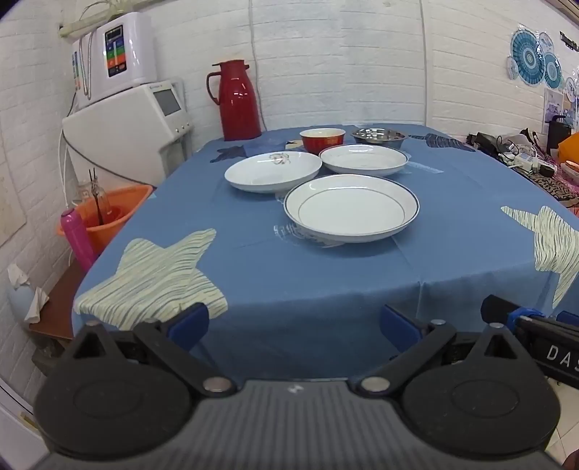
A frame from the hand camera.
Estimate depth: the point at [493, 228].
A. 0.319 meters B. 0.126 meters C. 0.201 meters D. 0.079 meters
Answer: A. 0.319 meters
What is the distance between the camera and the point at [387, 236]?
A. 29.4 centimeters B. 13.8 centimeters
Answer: A. 29.4 centimeters
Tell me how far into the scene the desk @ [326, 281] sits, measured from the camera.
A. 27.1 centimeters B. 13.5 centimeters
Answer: A. 27.1 centimeters
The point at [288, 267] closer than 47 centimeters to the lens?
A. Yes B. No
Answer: A. Yes
